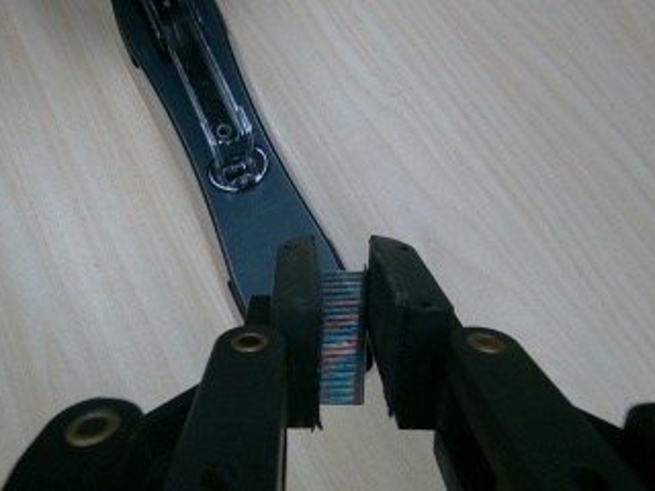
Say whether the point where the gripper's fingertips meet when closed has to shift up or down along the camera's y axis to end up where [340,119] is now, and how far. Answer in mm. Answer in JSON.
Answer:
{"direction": "up", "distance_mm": 74}

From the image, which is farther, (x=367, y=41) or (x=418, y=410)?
(x=367, y=41)

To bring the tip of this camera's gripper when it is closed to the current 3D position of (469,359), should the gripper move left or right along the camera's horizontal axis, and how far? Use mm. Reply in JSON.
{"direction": "right", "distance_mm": 19}

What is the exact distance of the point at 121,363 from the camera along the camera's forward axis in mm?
192

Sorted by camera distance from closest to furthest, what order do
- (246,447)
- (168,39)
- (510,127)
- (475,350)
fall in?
(246,447) → (475,350) → (168,39) → (510,127)

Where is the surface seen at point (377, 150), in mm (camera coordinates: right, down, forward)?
(25, -49, 230)

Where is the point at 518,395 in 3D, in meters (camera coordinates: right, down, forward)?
(0.026, 0.020, 0.061)

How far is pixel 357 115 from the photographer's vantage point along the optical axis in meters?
0.235

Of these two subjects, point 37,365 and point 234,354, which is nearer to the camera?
point 234,354

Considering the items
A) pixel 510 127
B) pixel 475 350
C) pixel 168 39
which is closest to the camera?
pixel 475 350

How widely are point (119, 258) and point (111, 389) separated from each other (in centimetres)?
5.9

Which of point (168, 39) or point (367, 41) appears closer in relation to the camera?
point (168, 39)

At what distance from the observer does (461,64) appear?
0.816ft

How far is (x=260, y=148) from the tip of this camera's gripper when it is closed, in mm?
116

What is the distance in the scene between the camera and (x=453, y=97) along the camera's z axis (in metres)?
0.243

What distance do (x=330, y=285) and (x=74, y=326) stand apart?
15.2 cm

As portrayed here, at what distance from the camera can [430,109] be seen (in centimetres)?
23.9

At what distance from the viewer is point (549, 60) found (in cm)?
25.4

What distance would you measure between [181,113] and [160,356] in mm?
115

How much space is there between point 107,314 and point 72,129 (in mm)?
99

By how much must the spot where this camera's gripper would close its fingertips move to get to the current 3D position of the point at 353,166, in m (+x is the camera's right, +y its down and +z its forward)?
(0.010, -0.049, 0.114)

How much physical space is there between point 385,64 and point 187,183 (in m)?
0.125

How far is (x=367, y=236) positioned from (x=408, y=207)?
26mm

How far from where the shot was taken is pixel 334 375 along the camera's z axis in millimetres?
98

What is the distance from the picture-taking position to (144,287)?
20.2 centimetres

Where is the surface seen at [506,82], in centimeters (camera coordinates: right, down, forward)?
(9.7, -8.9, 24.8)

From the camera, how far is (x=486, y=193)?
0.750 feet
